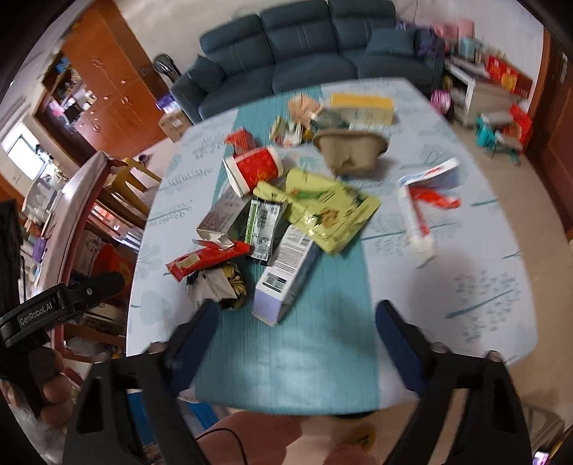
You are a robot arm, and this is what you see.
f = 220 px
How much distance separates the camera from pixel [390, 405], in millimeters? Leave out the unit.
166

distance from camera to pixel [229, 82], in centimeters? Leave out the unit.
146.2

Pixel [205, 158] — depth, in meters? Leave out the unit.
0.425

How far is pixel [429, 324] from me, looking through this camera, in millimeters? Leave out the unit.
191

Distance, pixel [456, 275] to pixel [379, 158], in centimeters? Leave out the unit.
20.2

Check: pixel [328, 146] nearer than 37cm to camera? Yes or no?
yes

